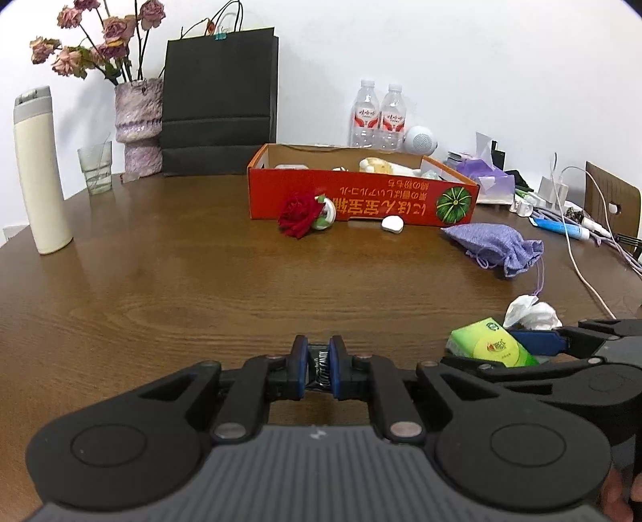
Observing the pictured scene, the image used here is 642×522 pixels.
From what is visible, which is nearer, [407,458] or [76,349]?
[407,458]

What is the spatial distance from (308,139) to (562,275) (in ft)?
2.032

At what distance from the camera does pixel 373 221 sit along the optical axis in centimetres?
40.9

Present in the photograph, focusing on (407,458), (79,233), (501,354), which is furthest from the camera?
(79,233)

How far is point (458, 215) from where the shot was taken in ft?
1.319

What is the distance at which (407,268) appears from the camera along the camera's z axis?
0.306 m

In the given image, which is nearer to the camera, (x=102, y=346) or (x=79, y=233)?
(x=102, y=346)

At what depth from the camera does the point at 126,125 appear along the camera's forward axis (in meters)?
0.519

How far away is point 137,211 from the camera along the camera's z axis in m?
0.415

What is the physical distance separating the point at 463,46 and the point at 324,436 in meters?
0.869

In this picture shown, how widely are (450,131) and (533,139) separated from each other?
301mm

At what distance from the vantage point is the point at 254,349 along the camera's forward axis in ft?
0.654

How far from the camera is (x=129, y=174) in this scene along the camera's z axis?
0.579 meters

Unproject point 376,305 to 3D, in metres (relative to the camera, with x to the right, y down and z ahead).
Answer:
(0.048, 0.031, 0.251)

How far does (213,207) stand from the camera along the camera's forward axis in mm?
429

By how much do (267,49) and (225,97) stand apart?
0.438 feet

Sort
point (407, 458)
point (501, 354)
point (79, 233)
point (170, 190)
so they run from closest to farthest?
point (407, 458) → point (501, 354) → point (79, 233) → point (170, 190)

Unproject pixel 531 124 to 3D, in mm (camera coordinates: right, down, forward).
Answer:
(626, -428, 644)

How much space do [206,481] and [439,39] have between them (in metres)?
0.859

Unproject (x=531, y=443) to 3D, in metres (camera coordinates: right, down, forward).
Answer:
(0.046, 0.038, 0.044)

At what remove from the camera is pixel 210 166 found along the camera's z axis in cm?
59.7

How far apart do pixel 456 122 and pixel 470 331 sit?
26.95 inches

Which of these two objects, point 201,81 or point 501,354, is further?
point 201,81
